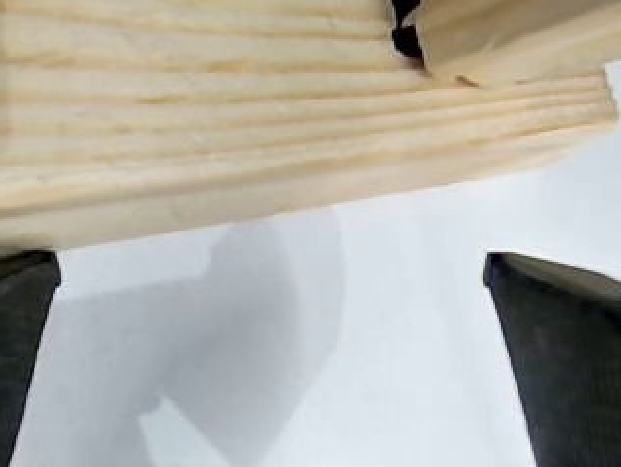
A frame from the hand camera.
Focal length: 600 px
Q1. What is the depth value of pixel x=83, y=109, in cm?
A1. 8.6 cm.

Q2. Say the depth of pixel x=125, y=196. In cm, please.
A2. 9.0 cm.

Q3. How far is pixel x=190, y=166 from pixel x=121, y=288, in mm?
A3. 31 mm.

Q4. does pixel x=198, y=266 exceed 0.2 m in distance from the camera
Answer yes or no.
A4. No.

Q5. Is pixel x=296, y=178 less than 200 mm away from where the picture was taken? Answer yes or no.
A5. Yes.

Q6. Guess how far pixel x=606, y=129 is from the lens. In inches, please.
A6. 6.1 in.

